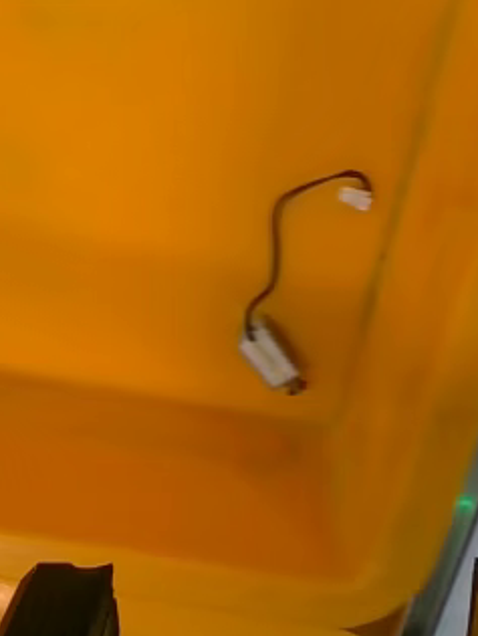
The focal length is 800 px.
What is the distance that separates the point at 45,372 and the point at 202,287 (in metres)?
0.062

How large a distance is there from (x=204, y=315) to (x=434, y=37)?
0.369 feet

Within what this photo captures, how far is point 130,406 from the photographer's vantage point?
0.894 feet

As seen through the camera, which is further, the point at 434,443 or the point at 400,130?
the point at 400,130

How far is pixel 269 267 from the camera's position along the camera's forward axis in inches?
9.90

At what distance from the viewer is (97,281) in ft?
0.843

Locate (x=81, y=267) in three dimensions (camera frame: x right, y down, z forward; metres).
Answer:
(-0.049, -0.016, 0.255)

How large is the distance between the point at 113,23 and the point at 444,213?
0.107 m

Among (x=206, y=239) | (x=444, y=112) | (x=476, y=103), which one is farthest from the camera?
(x=206, y=239)

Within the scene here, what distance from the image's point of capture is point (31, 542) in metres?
0.220

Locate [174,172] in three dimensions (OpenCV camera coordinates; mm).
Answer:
(-19, -44, 239)

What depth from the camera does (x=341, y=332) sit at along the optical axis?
0.261m

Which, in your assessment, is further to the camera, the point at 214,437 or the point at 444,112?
the point at 214,437

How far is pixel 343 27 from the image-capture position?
0.216 meters

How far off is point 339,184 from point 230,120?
0.038 metres

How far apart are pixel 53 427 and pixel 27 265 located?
51 millimetres

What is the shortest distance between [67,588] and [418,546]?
0.134 metres

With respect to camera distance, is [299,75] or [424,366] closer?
[424,366]

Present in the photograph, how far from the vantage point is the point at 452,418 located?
7.71 inches

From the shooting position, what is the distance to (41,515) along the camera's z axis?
0.744 feet

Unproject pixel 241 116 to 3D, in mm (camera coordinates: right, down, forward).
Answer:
(1, -59, 229)

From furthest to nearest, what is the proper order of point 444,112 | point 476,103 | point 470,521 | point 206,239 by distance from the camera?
1. point 470,521
2. point 206,239
3. point 444,112
4. point 476,103

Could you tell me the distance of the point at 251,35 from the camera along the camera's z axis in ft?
0.717
